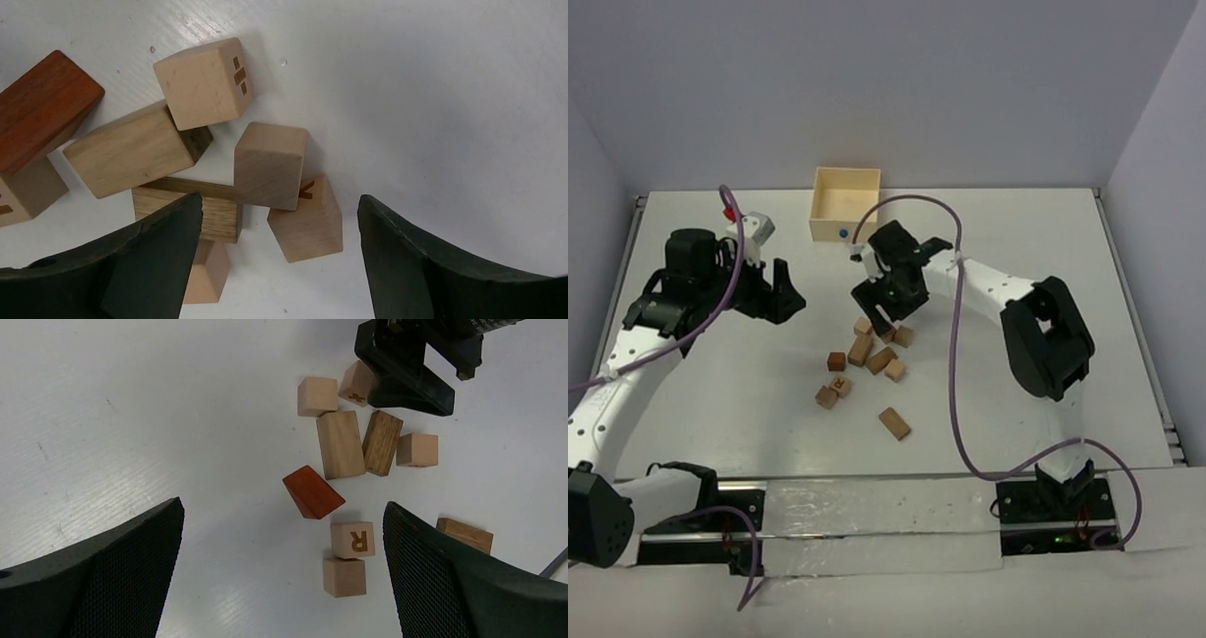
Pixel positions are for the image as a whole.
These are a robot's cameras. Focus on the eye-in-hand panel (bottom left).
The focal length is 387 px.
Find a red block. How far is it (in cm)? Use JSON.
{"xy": [313, 491], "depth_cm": 34.3}
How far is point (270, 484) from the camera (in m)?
0.35
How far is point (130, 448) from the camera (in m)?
0.33
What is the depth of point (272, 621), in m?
0.34
